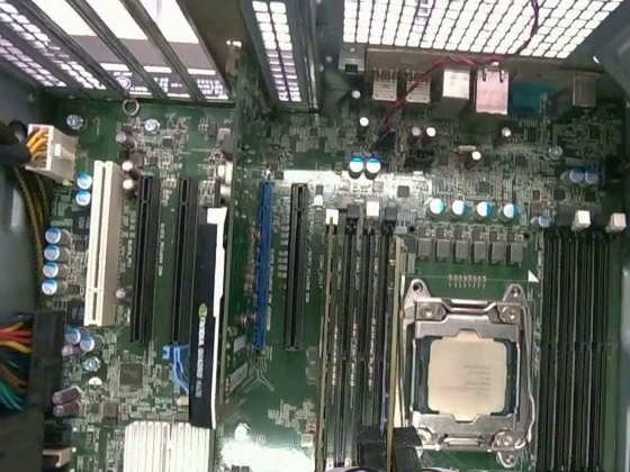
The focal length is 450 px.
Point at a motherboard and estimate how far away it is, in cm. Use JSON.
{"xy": [311, 281], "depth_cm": 24.7}
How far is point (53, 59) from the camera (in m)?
0.202
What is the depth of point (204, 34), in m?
0.176
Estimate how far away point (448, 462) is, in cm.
24.6
